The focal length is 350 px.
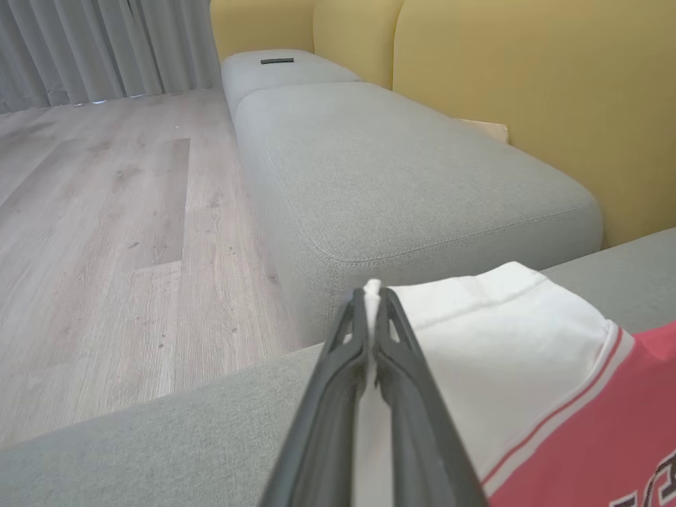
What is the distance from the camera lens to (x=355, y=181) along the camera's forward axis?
0.598 meters

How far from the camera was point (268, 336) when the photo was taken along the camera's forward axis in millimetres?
800

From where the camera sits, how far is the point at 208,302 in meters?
0.905

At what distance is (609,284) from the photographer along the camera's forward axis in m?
0.342

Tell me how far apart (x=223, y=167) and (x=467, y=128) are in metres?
1.166

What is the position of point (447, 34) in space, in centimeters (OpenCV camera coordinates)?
(32.5, -65.3, 100.9)

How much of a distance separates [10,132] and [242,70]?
1.829 meters

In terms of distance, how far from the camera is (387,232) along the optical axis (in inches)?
19.41

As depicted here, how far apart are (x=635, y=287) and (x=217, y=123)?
2.349m

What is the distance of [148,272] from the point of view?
1.025m

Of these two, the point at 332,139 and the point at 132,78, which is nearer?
the point at 332,139

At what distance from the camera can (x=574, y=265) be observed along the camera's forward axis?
394 mm

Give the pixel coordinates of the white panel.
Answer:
[502,339]

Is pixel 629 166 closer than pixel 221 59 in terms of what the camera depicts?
Yes

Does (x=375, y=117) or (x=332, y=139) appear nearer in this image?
(x=332, y=139)

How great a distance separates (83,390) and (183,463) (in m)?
0.647

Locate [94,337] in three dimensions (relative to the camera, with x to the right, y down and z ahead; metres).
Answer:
(-0.567, 0.197, 0.830)

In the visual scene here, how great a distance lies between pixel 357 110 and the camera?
0.933m
